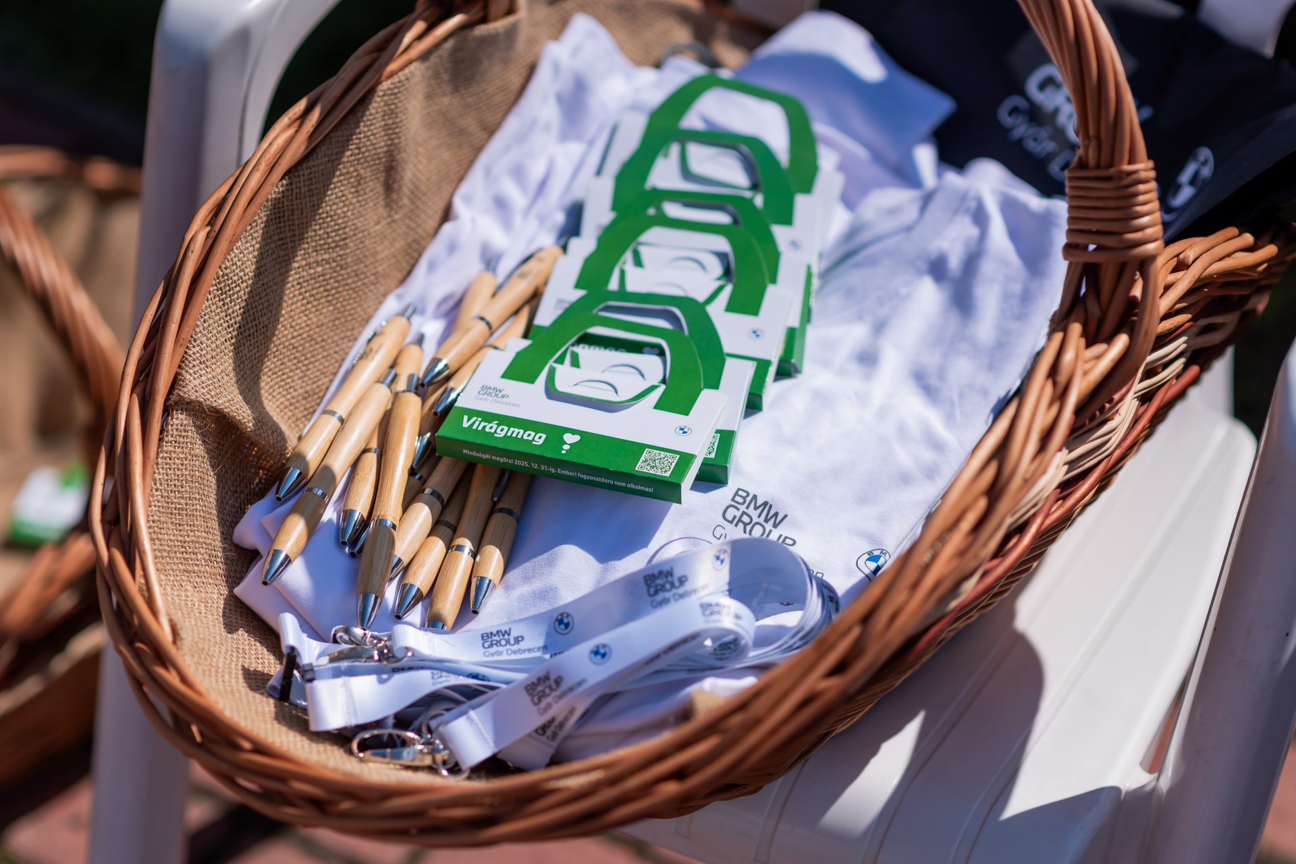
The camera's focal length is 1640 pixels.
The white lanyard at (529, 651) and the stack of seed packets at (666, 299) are 19.9 cm apart.
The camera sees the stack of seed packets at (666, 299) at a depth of 79.6 cm.
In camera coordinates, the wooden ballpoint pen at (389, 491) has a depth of 72.4 cm.
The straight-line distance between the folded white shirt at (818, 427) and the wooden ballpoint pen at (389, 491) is 20.3 cm.
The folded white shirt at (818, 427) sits 77.3 cm from the camera.
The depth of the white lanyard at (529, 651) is 68.8 cm.
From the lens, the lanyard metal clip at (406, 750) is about 66.2 cm away.
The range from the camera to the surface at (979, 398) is 77.8 cm.
